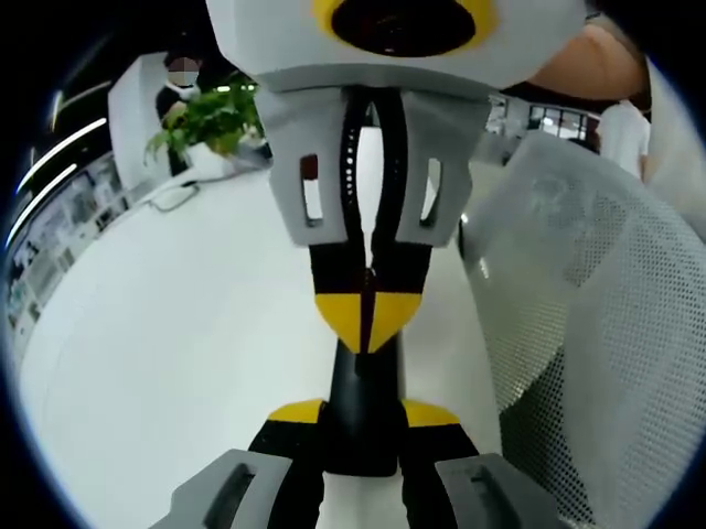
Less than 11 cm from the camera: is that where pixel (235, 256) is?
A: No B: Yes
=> A
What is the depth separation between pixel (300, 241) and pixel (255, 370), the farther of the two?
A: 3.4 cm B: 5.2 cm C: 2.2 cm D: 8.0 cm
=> B
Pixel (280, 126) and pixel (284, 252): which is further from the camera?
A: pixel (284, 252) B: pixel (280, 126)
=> A
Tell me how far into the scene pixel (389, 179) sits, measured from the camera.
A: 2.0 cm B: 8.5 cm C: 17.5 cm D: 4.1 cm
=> B
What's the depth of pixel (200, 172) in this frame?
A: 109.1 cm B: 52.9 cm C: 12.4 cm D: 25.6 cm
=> B
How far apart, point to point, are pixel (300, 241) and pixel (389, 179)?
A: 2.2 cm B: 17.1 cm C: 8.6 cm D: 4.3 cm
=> D
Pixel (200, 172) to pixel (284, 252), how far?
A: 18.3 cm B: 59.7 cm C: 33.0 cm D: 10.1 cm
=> B
